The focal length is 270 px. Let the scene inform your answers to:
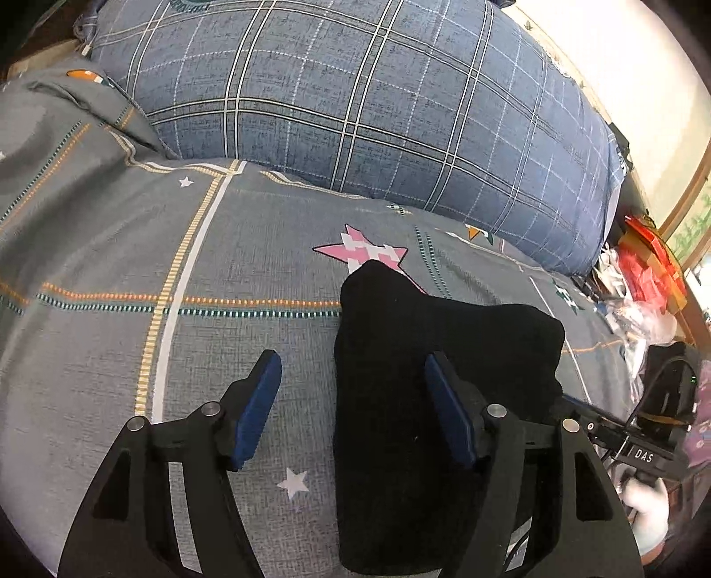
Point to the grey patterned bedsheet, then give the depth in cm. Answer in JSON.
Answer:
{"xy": [133, 249], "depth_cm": 15.9}

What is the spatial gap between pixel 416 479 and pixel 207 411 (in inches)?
3.64

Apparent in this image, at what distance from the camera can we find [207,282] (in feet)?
0.560

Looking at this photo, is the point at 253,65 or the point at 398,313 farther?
the point at 253,65

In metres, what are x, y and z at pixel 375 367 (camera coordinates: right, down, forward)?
(0.011, 0.038, 0.131)

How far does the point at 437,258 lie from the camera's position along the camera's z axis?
294 mm

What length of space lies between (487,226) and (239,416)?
0.495 metres

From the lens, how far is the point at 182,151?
27.6 cm

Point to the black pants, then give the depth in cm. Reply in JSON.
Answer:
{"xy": [386, 400], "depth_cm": 12.1}

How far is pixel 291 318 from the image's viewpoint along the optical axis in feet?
0.576

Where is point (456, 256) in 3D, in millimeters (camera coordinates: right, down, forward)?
(128, -41, 317)

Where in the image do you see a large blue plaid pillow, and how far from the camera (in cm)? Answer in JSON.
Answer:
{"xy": [356, 102], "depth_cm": 28.9}

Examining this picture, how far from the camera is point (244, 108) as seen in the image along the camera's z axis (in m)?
0.260

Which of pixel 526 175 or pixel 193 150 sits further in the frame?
pixel 526 175

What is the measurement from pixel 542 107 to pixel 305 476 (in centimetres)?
61.5

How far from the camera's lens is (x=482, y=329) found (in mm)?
159

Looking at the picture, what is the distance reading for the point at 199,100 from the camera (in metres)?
0.236

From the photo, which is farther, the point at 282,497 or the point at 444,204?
the point at 444,204

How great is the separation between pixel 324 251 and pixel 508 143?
14.93 inches

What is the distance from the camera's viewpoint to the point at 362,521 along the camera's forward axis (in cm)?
9.0
